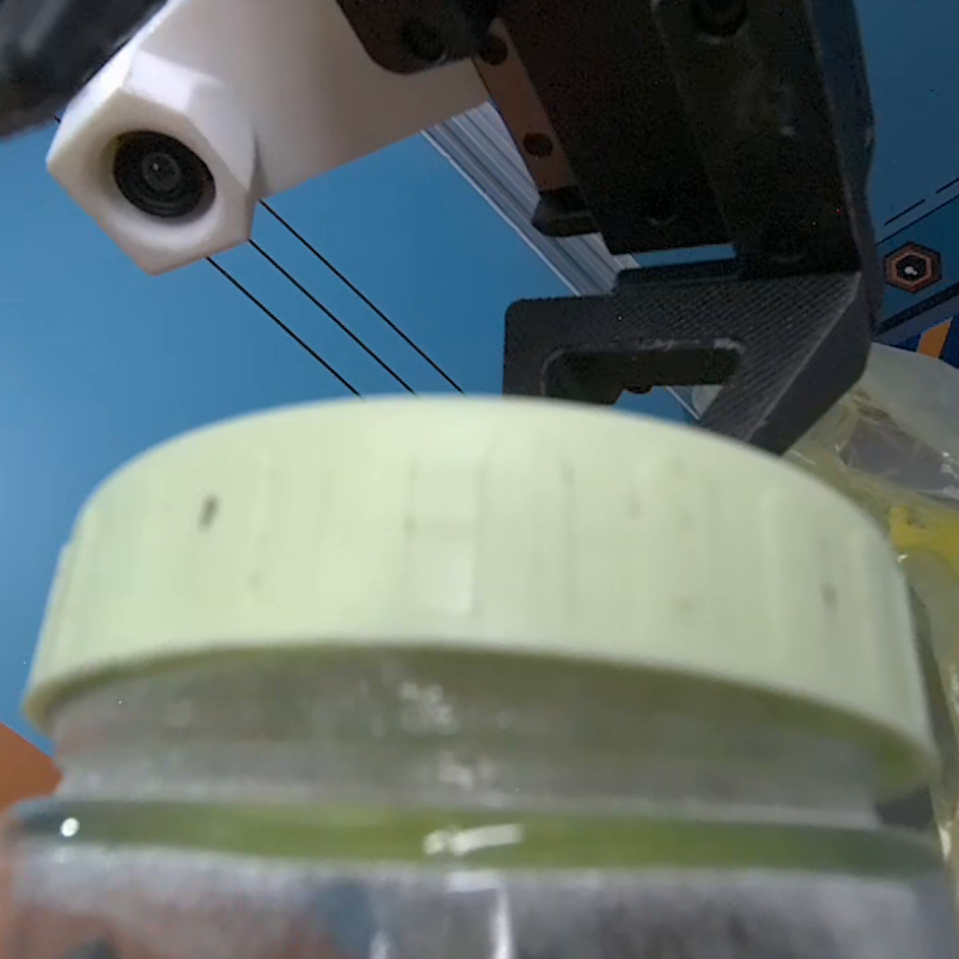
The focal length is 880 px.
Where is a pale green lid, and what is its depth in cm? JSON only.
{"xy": [499, 524], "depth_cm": 5.4}
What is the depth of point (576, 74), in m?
0.142
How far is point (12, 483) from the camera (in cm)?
53.5
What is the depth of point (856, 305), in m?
0.142
